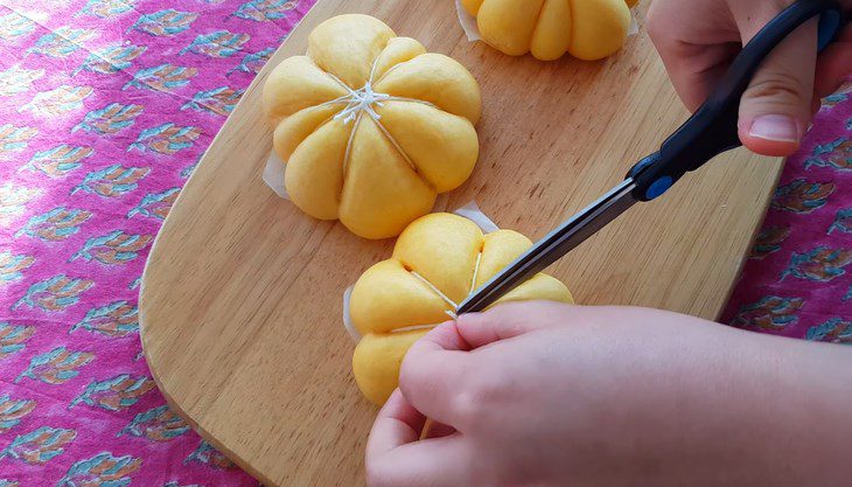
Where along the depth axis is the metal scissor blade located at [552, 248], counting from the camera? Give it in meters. 0.451
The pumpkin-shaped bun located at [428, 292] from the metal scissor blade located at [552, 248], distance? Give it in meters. 0.059
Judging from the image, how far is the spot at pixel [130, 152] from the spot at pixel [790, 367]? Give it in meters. 0.406
